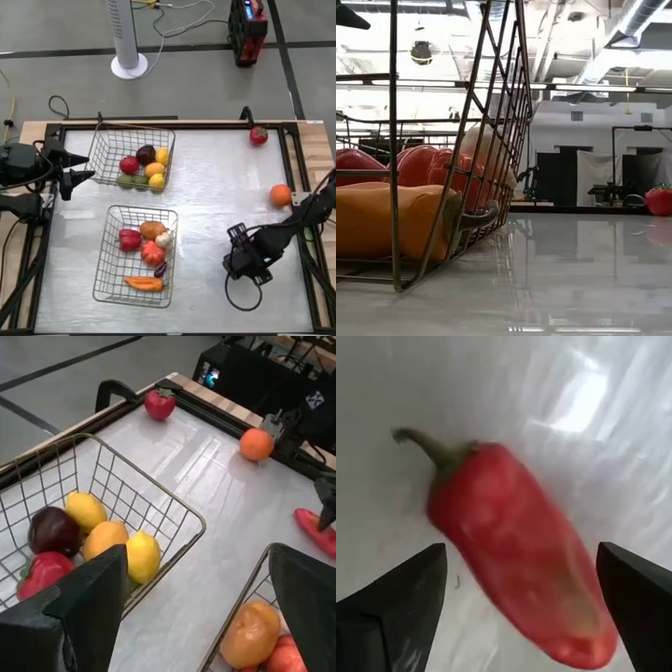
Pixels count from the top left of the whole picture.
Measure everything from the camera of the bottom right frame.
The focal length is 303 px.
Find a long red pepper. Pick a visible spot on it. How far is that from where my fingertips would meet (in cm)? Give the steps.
Where the fingertips would meet: pixel (520, 556), depth: about 10.9 cm
Long red pepper: pixel (512, 553), depth: about 11.3 cm
Forward = object depth - fingertip depth = 11.3 - 10.9 = 0.4 cm
Right of the fingertips: about -0.2 cm
Down from the fingertips: about 0.0 cm
Total distance = sqrt(forward^2 + right^2 + down^2) = sqrt(0.4^2 + (-0.2)^2 + 0.0^2) = 0.4 cm
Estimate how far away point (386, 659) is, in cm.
6.1
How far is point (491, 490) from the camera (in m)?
0.11
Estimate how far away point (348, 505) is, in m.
0.14
